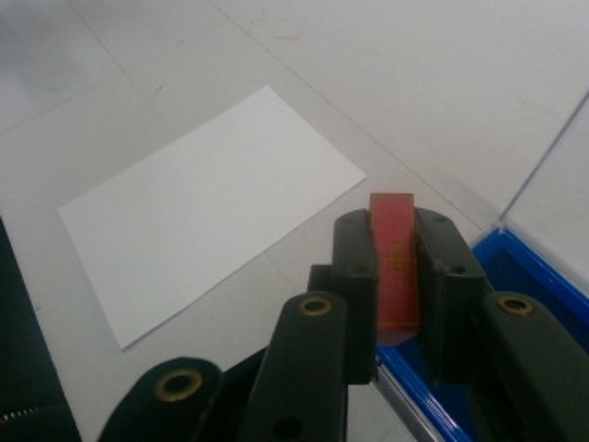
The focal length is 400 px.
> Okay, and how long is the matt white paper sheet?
around 0.150 m
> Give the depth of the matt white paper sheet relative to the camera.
around 0.223 m
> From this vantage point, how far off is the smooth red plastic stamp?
around 0.095 m
